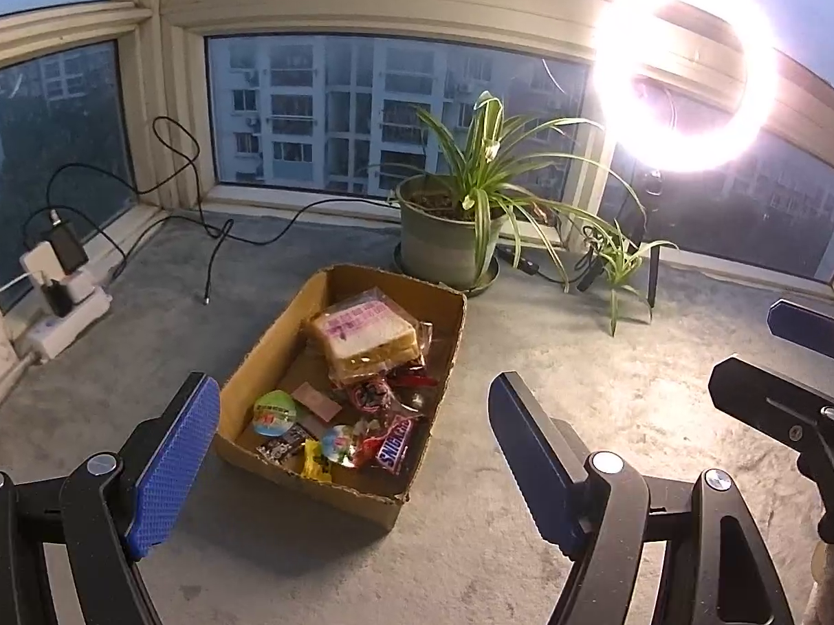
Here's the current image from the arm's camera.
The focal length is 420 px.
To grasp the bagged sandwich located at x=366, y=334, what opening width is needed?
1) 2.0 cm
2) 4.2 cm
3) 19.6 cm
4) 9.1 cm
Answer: 4
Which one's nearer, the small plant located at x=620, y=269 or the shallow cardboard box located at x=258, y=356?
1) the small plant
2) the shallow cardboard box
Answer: 2
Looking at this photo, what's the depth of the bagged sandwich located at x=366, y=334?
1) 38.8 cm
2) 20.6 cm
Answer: 1
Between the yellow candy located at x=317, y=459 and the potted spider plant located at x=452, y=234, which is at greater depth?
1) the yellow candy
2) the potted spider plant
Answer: 2
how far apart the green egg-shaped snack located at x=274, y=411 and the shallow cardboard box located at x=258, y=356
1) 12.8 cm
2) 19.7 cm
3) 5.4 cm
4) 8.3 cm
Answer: 3
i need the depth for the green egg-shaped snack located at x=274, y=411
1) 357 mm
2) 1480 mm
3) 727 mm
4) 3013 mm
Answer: 1
